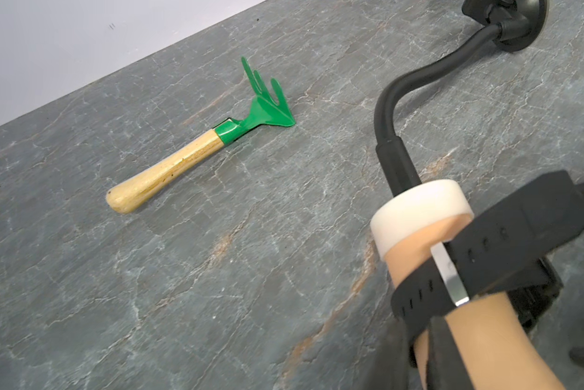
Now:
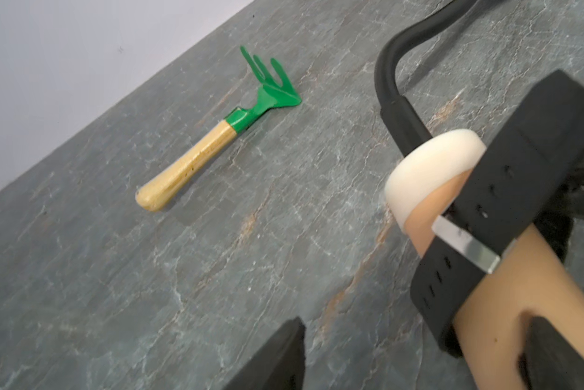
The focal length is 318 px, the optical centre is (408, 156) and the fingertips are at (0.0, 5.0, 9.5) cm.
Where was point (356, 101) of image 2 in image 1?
[350, 137]
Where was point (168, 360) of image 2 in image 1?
[114, 381]
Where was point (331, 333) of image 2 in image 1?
[293, 382]
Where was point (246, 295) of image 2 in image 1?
[209, 323]
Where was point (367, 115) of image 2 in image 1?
[359, 154]
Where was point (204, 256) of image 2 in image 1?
[170, 271]
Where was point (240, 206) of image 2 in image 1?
[215, 224]
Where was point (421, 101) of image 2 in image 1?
[413, 151]
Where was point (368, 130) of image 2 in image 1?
[358, 170]
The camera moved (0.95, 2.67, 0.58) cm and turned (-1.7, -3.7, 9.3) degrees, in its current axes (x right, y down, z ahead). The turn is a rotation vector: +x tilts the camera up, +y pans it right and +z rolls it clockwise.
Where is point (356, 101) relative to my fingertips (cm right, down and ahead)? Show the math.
In image 1: (350, 137)
Lens distortion: small, but non-square pixels can throw off triangulation
Depth ≈ 27.2 cm
Right of the camera ≈ -4.5 cm
Down from the camera ≈ -4.4 cm
Offset = (right, down, depth) - fingertips = (-4.5, -4.4, 27.2) - (0.0, 5.0, 9.5) = (-4.5, -9.4, 17.7) cm
Between the fingers? no
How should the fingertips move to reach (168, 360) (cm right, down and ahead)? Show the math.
In image 1: (114, 381)
Lens distortion: small
With the camera's turn undone = (114, 381) rotated by (1.7, 3.7, -9.3) degrees = (191, 396)
Disparity in y = 396 - 360 = 36 px
Pixels from centre = 396 - 156 = 240 px
Depth = (focal length · move down - pixels from centre · move ahead) / disparity = (318 · 2.67 - 240 · 0.58) / 36 = (849.06 - 139.2) / 36 = 709.86 / 36 = 19.7 cm
Right of the camera ≈ -15.0 cm
Down from the camera ≈ 11.8 cm
Offset = (right, down, depth) - fingertips = (-15.0, 11.8, 19.7) - (0.0, 5.0, 9.5) = (-15.0, 6.8, 10.2) cm
Between the fingers? no
